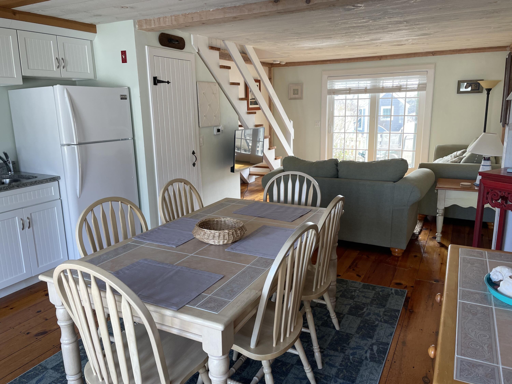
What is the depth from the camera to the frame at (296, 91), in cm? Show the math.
Opposite edges: (295, 83), (295, 99)
Real size across the view ≈ 32.5 cm
Size in pixels = 99 - 83 = 16 px
Focal length ≈ 380 px
Distance from the camera = focal length × real size / size in pixels = 380 × 32.5 / 16 = 771.9 cm
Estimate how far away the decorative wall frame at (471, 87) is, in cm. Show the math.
Opposite edges: (457, 88), (482, 87)
Real size across the view ≈ 43.7 cm
Size in pixels = √((482 - 457)² + (88 - 87)²) = 25 px
Distance from the camera = focal length × real size / size in pixels = 380 × 43.7 / 25 = 664.2 cm
